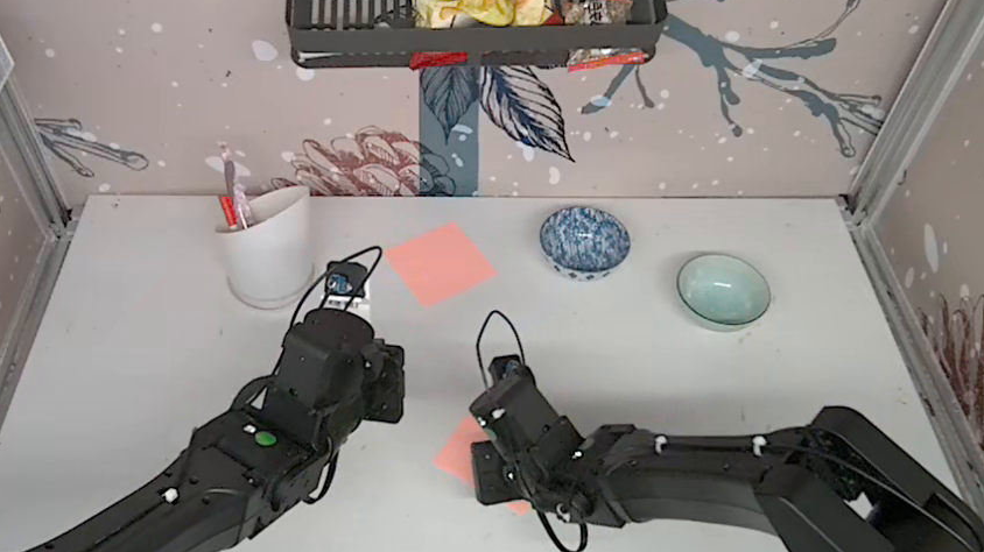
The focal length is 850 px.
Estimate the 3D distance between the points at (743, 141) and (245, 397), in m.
0.88
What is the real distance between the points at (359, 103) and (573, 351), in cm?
44.4
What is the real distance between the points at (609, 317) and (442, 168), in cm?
33.1
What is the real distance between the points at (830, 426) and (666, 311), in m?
0.58
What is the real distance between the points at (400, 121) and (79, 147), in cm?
45.6
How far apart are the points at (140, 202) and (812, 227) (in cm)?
97.7
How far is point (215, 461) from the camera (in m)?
0.59
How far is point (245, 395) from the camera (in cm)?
66.5
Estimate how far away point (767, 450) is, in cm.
56.3
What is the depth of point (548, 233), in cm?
114.6
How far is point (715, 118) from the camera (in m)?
1.20
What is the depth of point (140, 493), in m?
0.55
